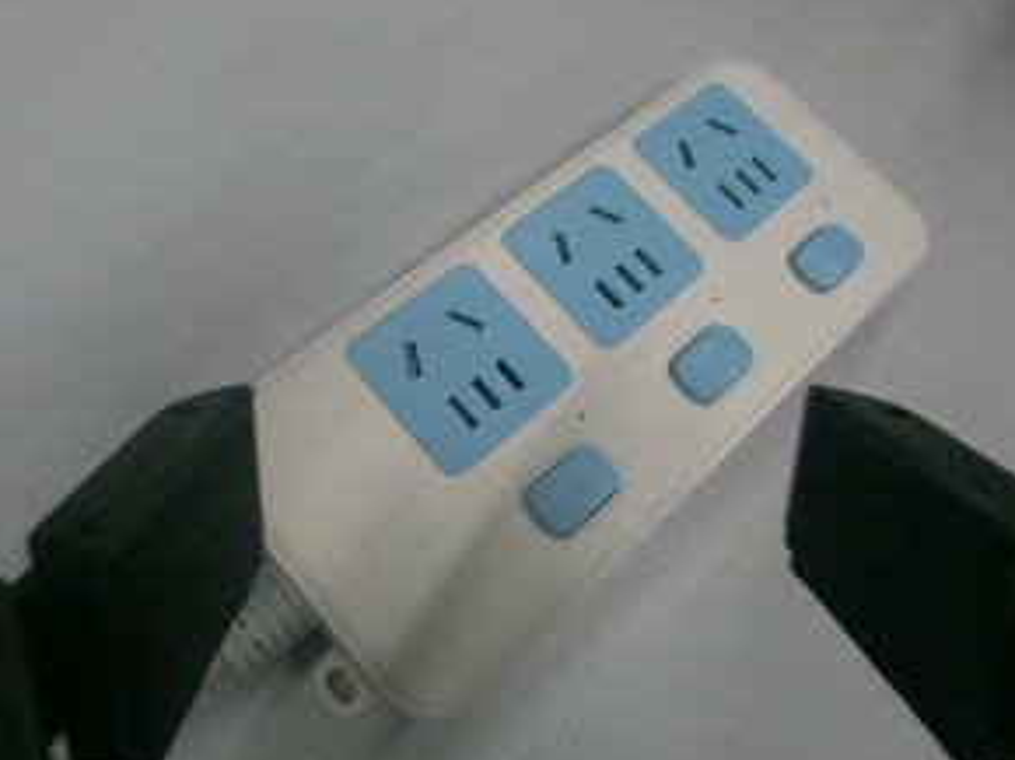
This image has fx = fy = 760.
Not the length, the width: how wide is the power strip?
0.071 metres
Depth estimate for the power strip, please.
0.151 metres
